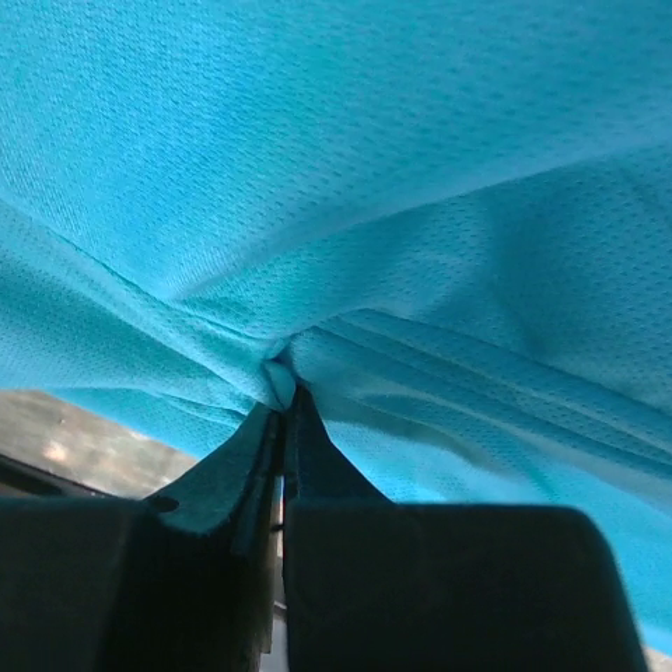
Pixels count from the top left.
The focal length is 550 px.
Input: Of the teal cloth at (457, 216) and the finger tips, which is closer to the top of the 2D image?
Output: The teal cloth at (457, 216).
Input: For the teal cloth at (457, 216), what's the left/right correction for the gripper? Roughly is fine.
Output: 3 cm right.
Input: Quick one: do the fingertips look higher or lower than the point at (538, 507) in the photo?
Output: Higher.
